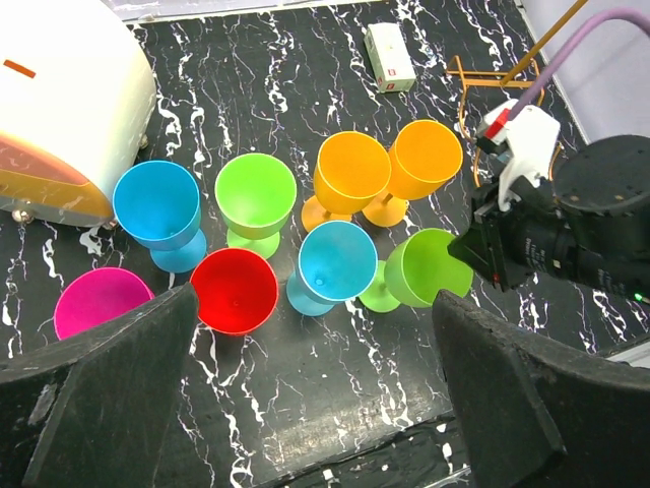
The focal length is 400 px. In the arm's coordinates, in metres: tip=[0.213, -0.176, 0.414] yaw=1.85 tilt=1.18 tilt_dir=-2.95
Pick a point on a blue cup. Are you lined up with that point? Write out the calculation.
Blue cup: pixel (156, 197)
Spot straight below the gripper: (257, 350)
Gap right in the image ~ -0.125 m
Gap up in the image ~ 0.159 m
Image right, in the arm's axes = (cos(yaw), sin(yaw)) = (cos(1.85), sin(1.85)) = (-0.276, 0.961)
Image up, in the arm's axes = (-sin(yaw), cos(yaw)) = (-0.961, -0.276)
Move = gap right * image right + gap up * image up = -0.125 * (-0.276, 0.961) + 0.159 * (-0.961, -0.276) = (-0.118, -0.164) m
New position = tip + move = (0.213, -0.176) + (-0.118, -0.164) = (0.095, -0.340) m
Length of the move = sqrt((-0.118)**2 + (-0.164)**2) = 0.202 m
Lined up (within 0.02 m)? 0.202 >= 0.02, so no
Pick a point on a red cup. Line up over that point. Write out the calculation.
Red cup: pixel (234, 282)
Spot straight below the gripper: (257, 350)
Gap right in the image ~ -0.034 m
Gap up in the image ~ 0.069 m
Image right, in the arm's axes = (cos(yaw), sin(yaw)) = (cos(1.85), sin(1.85)) = (-0.276, 0.961)
Image up, in the arm's axes = (-sin(yaw), cos(yaw)) = (-0.961, -0.276)
Move = gap right * image right + gap up * image up = -0.034 * (-0.276, 0.961) + 0.069 * (-0.961, -0.276) = (-0.057, -0.052) m
New position = tip + move = (0.213, -0.176) + (-0.057, -0.052) = (0.156, -0.228) m
Length of the move = sqrt((-0.057)**2 + (-0.052)**2) = 0.077 m
Lined up before moving (within 0.02 m)? 0.077 >= 0.02, so no
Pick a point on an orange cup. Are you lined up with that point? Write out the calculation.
Orange cup: pixel (352, 165)
Spot straight below the gripper: (257, 350)
Gap right in the image ~ 0.098 m
Gap up in the image ~ 0.215 m
Image right, in the arm's axes = (cos(yaw), sin(yaw)) = (cos(1.85), sin(1.85)) = (-0.276, 0.961)
Image up, in the arm's axes = (-sin(yaw), cos(yaw)) = (-0.961, -0.276)
Move = gap right * image right + gap up * image up = 0.098 * (-0.276, 0.961) + 0.215 * (-0.961, -0.276) = (-0.234, 0.035) m
New position = tip + move = (0.213, -0.176) + (-0.234, 0.035) = (-0.021, -0.141) m
Length of the move = sqrt((-0.234)**2 + 0.035**2) = 0.237 m
Lined up (within 0.02 m)? 0.237 >= 0.02, so no
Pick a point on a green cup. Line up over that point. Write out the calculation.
Green cup: pixel (256, 190)
Spot straight below the gripper: (257, 350)
Gap right in the image ~ -0.016 m
Gap up in the image ~ 0.175 m
Image right, in the arm's axes = (cos(yaw), sin(yaw)) = (cos(1.85), sin(1.85)) = (-0.276, 0.961)
Image up, in the arm's axes = (-sin(yaw), cos(yaw)) = (-0.961, -0.276)
Move = gap right * image right + gap up * image up = -0.016 * (-0.276, 0.961) + 0.175 * (-0.961, -0.276) = (-0.164, -0.064) m
New position = tip + move = (0.213, -0.176) + (-0.164, -0.064) = (0.049, -0.240) m
Length of the move = sqrt((-0.164)**2 + (-0.064)**2) = 0.176 m
Lined up before moving (within 0.02 m)? 0.176 >= 0.02, so no
